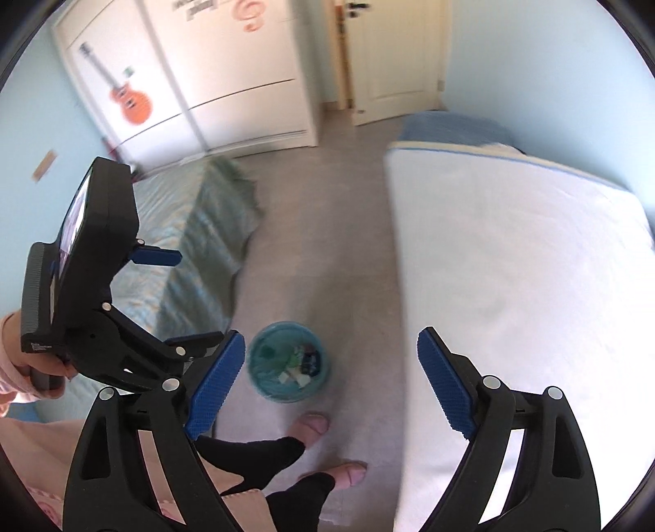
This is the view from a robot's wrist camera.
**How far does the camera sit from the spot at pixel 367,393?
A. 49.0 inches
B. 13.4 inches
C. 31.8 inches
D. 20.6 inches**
C.

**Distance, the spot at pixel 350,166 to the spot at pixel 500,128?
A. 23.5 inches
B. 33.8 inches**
B.

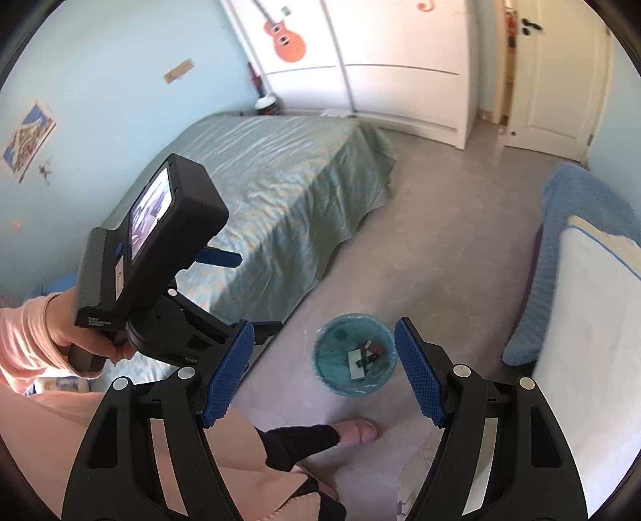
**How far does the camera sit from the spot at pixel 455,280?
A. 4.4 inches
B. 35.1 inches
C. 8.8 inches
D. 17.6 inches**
B.

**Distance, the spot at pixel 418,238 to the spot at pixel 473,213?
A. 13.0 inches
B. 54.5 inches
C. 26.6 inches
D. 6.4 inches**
A.

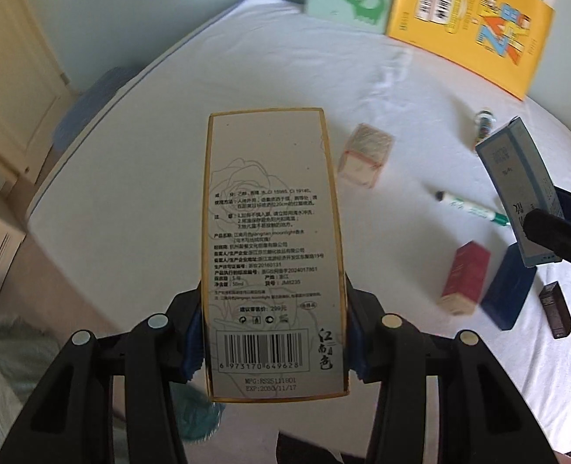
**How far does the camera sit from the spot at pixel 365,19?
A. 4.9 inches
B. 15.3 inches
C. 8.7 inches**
B.

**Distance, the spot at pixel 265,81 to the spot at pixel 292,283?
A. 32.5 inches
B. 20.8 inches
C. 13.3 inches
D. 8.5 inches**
C.

